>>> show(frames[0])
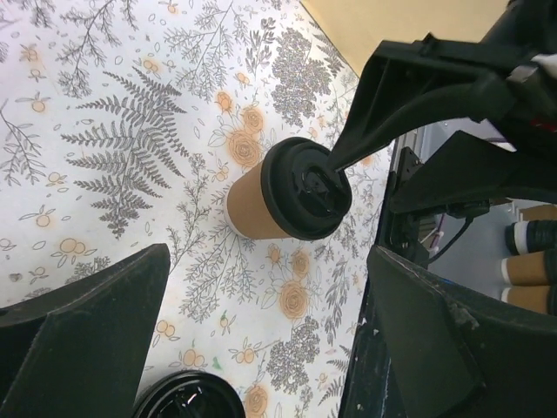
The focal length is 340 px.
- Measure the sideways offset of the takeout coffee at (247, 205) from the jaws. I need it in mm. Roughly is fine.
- Something like 20 mm to the left.
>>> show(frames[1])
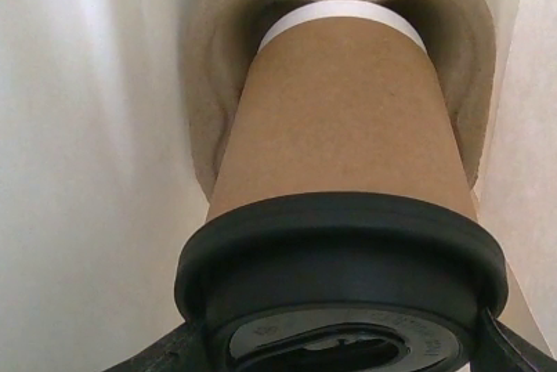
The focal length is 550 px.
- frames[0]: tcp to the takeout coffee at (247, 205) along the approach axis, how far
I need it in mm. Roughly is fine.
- I'd say 112 mm.
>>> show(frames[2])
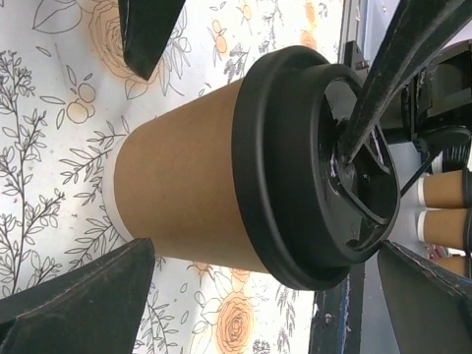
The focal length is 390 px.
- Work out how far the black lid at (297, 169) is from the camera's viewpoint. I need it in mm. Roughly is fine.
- Roughly 108 mm from the viewpoint.
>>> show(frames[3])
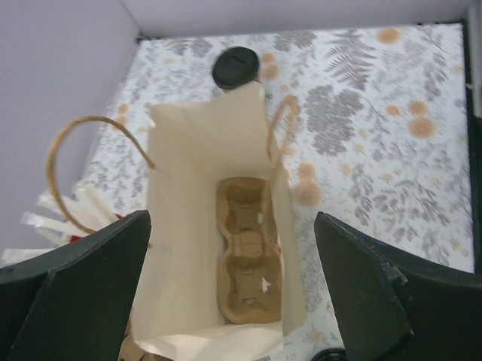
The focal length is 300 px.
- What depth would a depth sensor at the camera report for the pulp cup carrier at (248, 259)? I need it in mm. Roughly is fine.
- About 437 mm from the camera.
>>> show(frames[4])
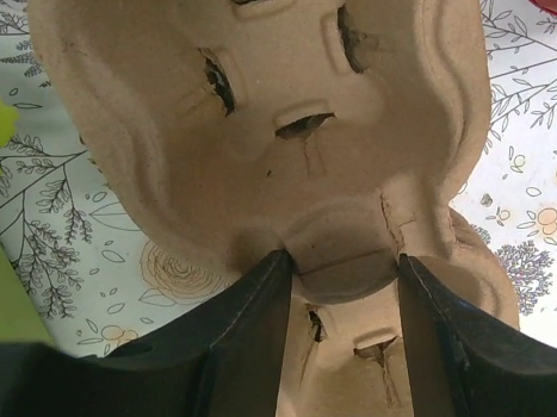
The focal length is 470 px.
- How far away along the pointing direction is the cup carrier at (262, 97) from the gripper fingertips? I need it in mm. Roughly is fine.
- Approximately 38 mm.
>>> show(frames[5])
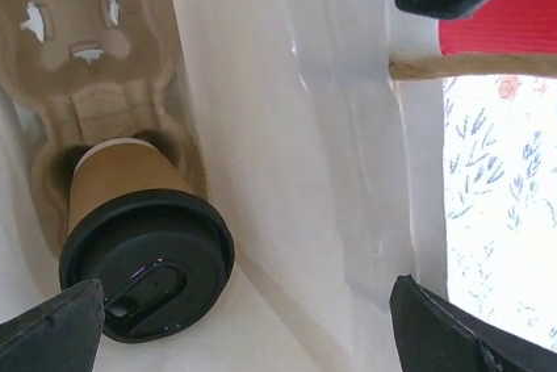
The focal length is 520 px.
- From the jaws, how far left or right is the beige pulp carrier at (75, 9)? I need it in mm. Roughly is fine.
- Roughly 102 mm to the left.
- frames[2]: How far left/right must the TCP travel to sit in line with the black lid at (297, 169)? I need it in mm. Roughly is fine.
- It comes to 9 mm to the right.
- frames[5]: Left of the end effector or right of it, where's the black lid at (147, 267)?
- Left, as far as I can tell.
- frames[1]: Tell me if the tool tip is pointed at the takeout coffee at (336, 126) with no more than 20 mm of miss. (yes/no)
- no
